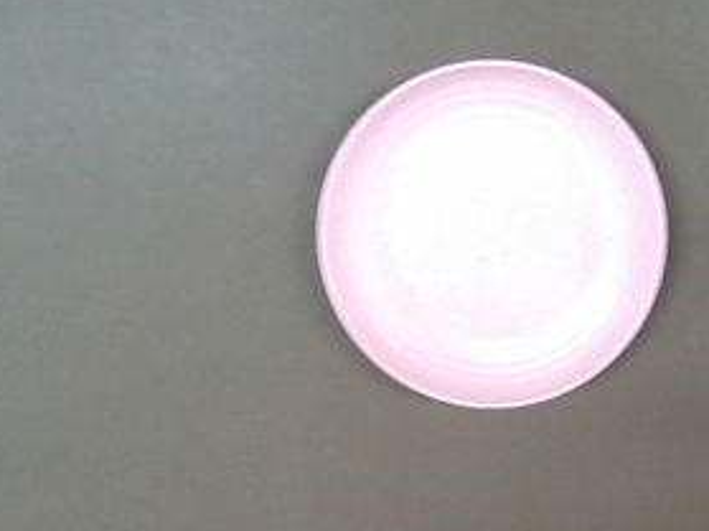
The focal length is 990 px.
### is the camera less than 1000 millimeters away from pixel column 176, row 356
yep

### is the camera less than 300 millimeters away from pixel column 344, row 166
nope

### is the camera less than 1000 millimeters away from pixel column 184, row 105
yep

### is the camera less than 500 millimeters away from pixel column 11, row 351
nope

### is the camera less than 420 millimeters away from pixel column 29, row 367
nope

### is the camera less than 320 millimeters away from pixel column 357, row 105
nope

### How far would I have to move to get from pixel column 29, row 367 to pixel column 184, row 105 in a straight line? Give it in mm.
Around 190 millimeters.

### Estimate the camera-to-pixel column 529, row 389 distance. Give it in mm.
It's roughly 582 millimeters from the lens.

